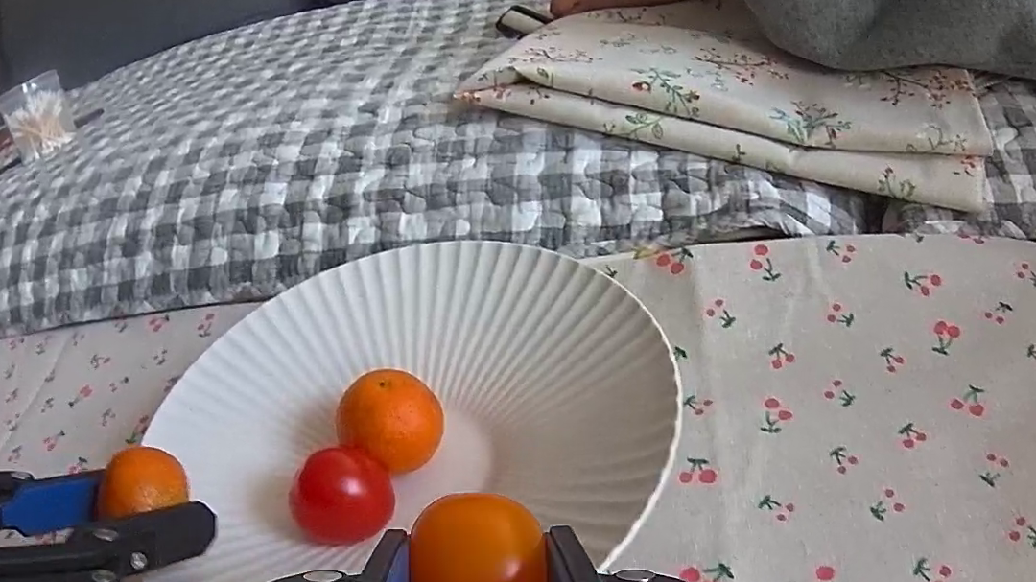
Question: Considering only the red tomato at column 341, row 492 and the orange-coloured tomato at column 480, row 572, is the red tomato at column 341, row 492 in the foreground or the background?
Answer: the background

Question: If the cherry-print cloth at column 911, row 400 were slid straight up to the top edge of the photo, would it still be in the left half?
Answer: no

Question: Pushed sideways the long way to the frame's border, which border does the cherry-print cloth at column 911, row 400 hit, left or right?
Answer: left

